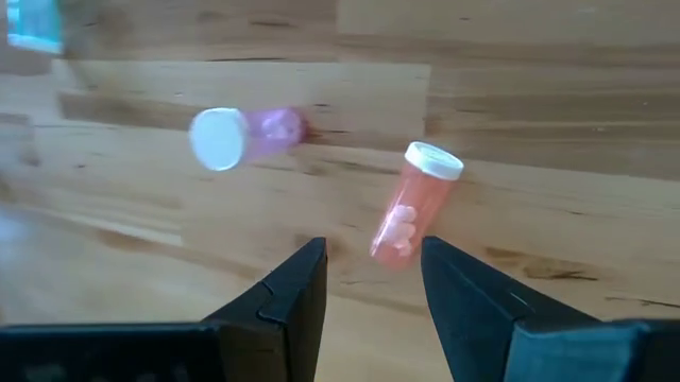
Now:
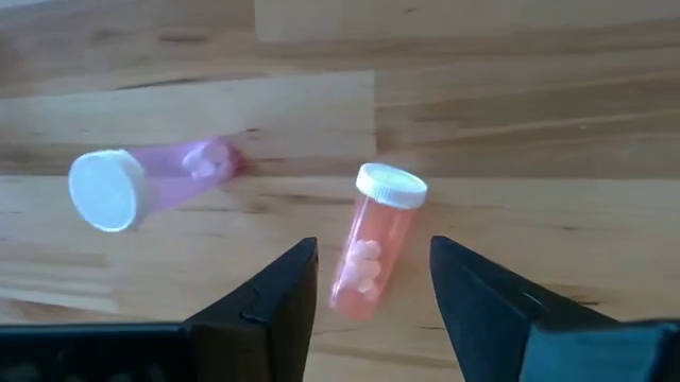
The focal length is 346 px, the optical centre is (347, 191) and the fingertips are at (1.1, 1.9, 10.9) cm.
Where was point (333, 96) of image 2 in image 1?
[392, 83]
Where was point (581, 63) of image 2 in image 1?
[601, 75]
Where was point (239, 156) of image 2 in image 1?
[307, 126]
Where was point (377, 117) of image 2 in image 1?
[428, 104]
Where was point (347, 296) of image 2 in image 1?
[385, 250]
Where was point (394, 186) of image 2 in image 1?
[436, 162]
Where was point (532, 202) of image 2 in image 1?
[550, 188]
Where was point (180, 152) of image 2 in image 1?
[262, 117]
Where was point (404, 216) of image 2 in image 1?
[441, 189]
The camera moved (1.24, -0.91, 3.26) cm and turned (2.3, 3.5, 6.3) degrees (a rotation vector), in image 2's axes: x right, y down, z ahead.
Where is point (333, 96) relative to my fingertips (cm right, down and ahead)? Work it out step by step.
Same point in image 1: (392, 83)
Lens distortion: small
Without the rotation = (392, 83) rotated by (-2.3, -3.5, -6.3) degrees = (359, 95)
Disparity in x = 359 − 333 = 26 px
Pixels from centre = 359 − 347 = 12 px
Depth = (focal length × move right − pixels from centre × move ahead) / disparity = (346 × 1.24 − 12 × 3.26) / 26 = (429.04 − 39.12) / 26 = 389.92 / 26 = 15.0 cm
Right of the camera = (x − centre x) × depth / focal length = (333 − 347) × 15.0 / 346 = -0.6 cm
Down from the camera = (y − centre y) × depth / focal length = (96 − 191) × 15.0 / 346 = -4.1 cm
Offset = (right, down, depth) − fingertips = (-0.6, -4.1, 15.0) − (1.1, 1.9, 10.9) = (-1.7, -6.0, 4.1) cm
Between the fingers? no
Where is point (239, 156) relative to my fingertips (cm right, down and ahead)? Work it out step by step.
Same point in image 1: (307, 126)
Lens distortion: small
Without the rotation = (307, 126) rotated by (-2.3, -3.5, -6.3) degrees = (280, 146)
Disparity in x = 280 − 239 = 41 px
Pixels from centre = 280 − 347 = -67 px
Depth = (focal length × move right − pixels from centre × move ahead) / disparity = (346 × 1.24 − (-67) × 3.26) / 41 = (429.04 − (-218.42)) / 41 = 647.46 / 41 = 15.8 cm
Right of the camera = (x − centre x) × depth / focal length = (239 − 347) × 15.8 / 346 = -4.9 cm
Down from the camera = (y − centre y) × depth / focal length = (156 − 191) × 15.8 / 346 = -1.6 cm
Offset = (right, down, depth) − fingertips = (-4.9, -1.6, 15.8) − (1.1, 1.9, 10.9) = (-6.0, -3.5, 4.9) cm
Between the fingers? no
